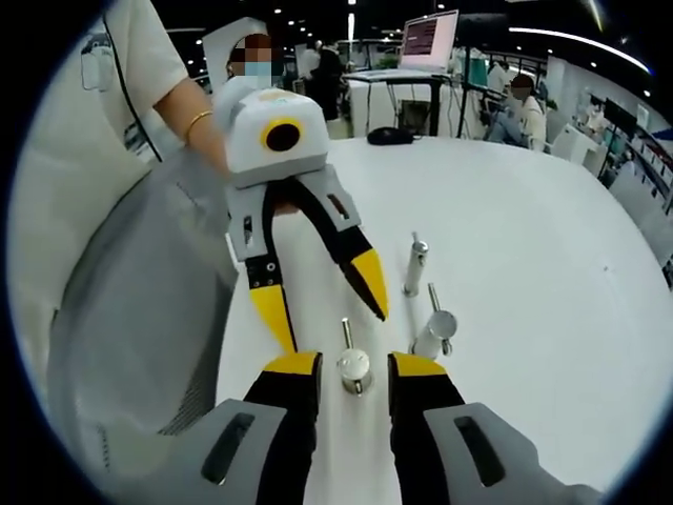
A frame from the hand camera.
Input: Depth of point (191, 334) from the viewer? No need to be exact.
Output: 8 inches
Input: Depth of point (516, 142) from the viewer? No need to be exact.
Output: 54 inches
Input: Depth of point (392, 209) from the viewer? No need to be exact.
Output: 12 inches
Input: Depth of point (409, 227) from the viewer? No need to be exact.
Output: 11 inches
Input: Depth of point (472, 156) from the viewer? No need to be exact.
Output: 17 inches
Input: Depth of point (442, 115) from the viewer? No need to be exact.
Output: 62 inches
